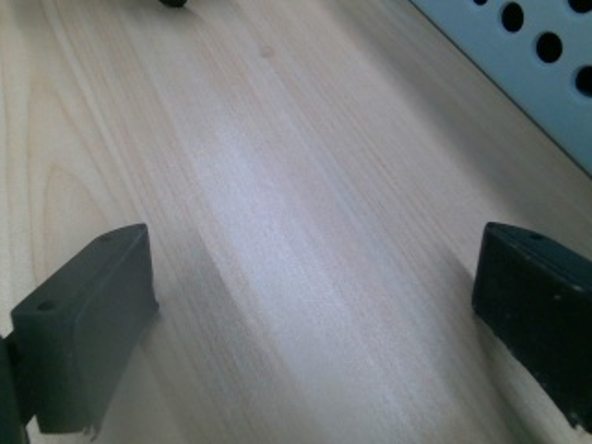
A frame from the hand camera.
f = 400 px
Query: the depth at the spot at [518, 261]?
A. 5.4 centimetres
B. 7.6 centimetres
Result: B. 7.6 centimetres
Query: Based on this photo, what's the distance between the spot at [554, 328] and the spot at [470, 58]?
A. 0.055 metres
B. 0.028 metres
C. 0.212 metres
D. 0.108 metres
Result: D. 0.108 metres
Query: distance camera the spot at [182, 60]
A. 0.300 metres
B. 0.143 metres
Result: B. 0.143 metres
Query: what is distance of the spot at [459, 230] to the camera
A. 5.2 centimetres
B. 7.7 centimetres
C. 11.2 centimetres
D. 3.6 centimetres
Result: C. 11.2 centimetres
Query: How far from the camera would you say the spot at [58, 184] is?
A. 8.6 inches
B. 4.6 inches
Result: B. 4.6 inches
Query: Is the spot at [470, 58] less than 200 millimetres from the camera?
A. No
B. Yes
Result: B. Yes
